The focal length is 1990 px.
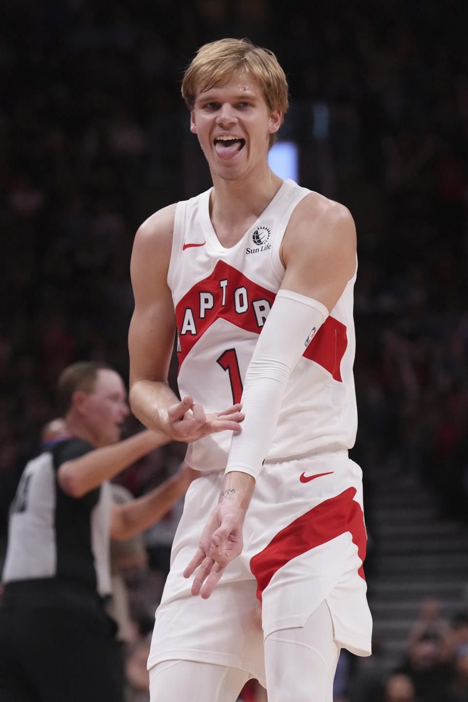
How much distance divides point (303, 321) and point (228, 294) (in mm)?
430

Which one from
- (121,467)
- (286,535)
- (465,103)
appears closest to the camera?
(286,535)

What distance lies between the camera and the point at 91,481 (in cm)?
986

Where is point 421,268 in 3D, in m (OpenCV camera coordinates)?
(2.55, -1.11, 26.95)

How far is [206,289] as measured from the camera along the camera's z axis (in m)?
6.41

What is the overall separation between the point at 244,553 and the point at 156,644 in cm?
44

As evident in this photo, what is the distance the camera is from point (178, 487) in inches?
400

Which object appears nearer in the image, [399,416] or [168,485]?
[168,485]

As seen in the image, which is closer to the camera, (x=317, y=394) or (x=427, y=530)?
(x=317, y=394)

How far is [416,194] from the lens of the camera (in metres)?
28.6

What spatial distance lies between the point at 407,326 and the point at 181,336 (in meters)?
19.2

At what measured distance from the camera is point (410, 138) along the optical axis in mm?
29234

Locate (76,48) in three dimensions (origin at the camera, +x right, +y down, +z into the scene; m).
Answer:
(-2.61, -5.02, 32.94)

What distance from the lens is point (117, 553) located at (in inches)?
466

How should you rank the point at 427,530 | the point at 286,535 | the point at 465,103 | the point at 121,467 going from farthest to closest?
the point at 465,103
the point at 427,530
the point at 121,467
the point at 286,535

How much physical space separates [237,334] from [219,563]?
1.08 metres

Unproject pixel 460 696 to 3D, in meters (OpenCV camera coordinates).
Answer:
(1.88, 2.86, 16.42)

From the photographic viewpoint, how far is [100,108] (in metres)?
31.2

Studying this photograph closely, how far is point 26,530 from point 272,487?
436 cm

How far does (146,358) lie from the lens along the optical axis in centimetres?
687

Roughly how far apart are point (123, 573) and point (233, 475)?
1455cm

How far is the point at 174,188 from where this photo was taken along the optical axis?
99.9ft

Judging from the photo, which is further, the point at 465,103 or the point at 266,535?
the point at 465,103
